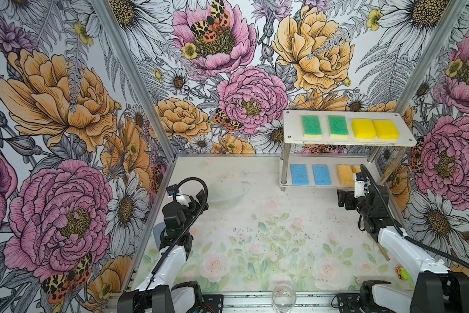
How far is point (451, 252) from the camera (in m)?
0.77
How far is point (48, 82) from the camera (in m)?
0.56
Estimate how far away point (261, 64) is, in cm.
90.6
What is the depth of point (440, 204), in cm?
81.9
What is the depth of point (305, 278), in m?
0.82
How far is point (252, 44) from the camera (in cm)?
85.1
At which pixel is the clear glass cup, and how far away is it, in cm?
(284, 297), 78.3 cm
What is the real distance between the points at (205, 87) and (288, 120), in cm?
42.1
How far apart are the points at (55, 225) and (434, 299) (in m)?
0.92
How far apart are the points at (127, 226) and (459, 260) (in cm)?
106.5
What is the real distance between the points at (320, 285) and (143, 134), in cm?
101.5
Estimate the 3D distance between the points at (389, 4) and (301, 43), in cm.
32.0
